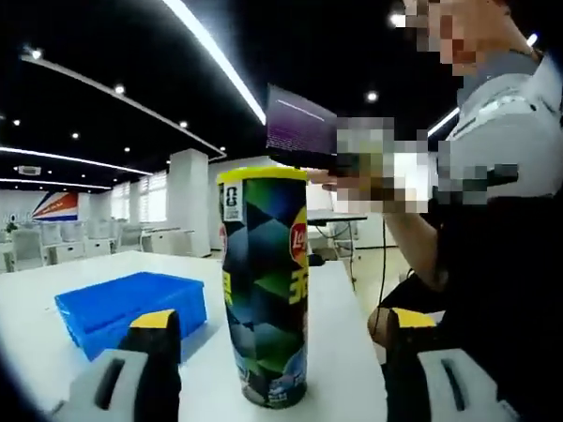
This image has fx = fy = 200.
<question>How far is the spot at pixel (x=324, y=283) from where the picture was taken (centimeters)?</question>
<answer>It's 47.6 cm away.</answer>
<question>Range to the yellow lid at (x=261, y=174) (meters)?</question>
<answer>About 0.116 m.</answer>
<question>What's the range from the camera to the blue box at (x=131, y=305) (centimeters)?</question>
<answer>Approximately 26.8 cm.</answer>
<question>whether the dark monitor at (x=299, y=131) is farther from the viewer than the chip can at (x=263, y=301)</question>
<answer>Yes.</answer>
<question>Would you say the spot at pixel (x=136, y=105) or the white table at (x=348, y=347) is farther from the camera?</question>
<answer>The spot at pixel (x=136, y=105), by depth.</answer>
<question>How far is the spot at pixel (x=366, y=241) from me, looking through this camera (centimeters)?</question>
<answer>419.3 cm from the camera.</answer>
